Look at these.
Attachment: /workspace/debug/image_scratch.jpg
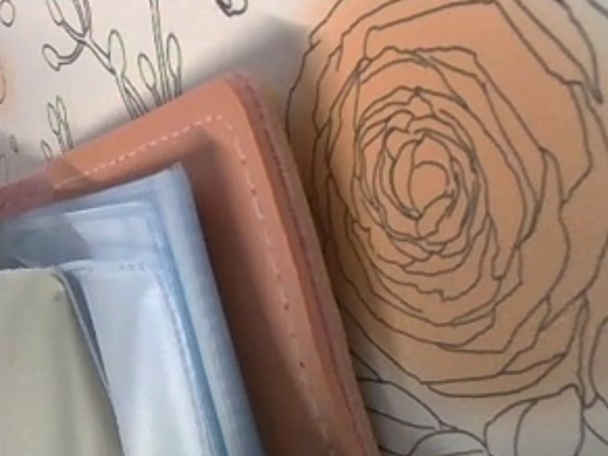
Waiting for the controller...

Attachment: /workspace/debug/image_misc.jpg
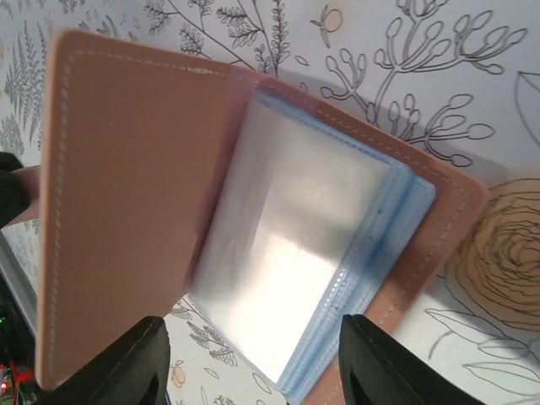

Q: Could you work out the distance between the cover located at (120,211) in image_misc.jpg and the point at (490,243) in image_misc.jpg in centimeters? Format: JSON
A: {"result_cm": 10.2}
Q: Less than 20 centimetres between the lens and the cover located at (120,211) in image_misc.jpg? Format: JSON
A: {"result": true}
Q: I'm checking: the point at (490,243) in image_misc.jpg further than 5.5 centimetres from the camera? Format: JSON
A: {"result": true}
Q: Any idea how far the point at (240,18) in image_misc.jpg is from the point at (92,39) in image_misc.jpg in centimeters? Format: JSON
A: {"result_cm": 8.2}
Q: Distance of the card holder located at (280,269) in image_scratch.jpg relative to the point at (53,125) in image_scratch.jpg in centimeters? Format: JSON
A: {"result_cm": 6.1}
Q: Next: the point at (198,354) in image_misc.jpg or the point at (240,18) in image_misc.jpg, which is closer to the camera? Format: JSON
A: {"result": "point at (240,18) in image_misc.jpg"}
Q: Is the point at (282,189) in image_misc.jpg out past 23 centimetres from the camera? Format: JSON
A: {"result": false}
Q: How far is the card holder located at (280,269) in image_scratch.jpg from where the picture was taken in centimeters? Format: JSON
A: {"result_cm": 8.9}
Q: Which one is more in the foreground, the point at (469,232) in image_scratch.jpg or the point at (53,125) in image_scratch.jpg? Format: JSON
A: {"result": "point at (469,232) in image_scratch.jpg"}
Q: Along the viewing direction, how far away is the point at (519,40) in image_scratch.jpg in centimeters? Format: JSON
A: {"result_cm": 6.9}
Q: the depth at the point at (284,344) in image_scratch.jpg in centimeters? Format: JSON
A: {"result_cm": 9.2}
